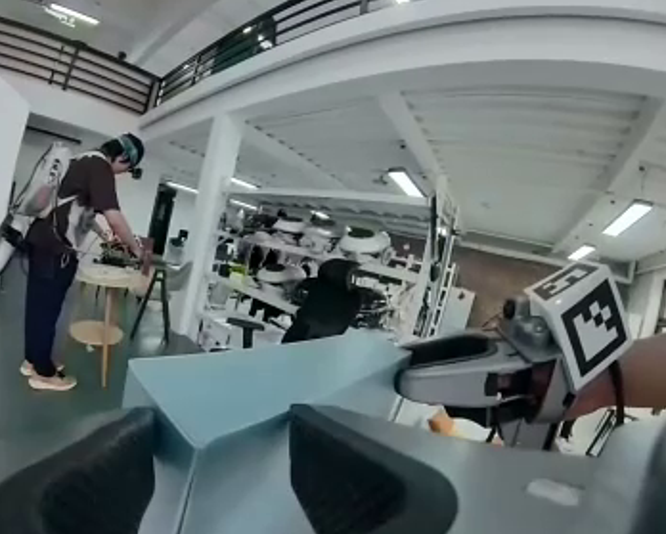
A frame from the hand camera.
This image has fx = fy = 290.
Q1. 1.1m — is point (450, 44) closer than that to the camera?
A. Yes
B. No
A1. B

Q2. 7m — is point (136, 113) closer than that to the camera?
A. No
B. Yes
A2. B

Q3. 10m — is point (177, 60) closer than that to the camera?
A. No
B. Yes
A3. B

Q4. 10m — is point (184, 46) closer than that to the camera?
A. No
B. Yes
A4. B

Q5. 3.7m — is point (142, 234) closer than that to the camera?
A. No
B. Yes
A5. A

